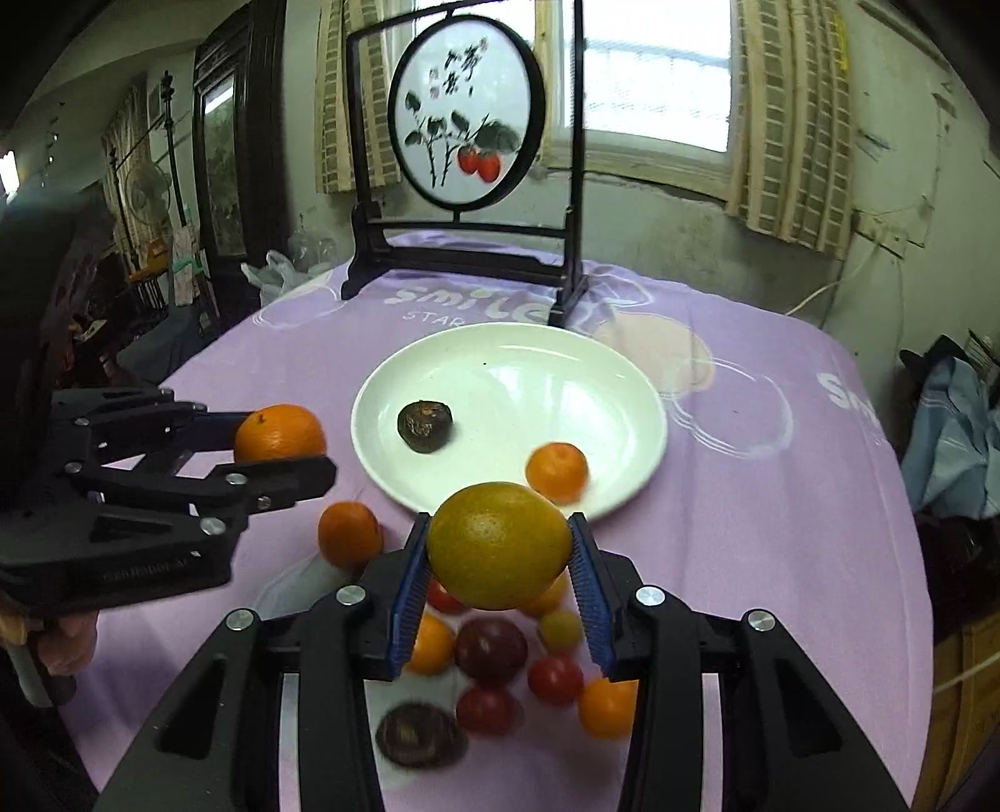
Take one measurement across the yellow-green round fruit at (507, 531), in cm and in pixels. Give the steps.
True span ≈ 3.7 cm
Edge pixels: (452, 596), (540, 494)
Apparent span = sqrt((540 - 452)^2 + (596 - 494)^2) = 135 px
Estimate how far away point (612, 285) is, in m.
0.537
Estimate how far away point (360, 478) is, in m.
0.289
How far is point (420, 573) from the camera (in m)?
0.093
